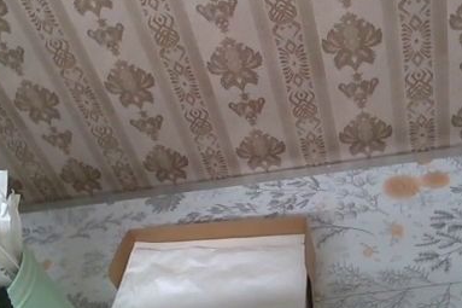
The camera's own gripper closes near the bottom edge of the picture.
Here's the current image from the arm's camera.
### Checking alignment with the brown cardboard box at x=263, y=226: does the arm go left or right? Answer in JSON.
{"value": "right"}

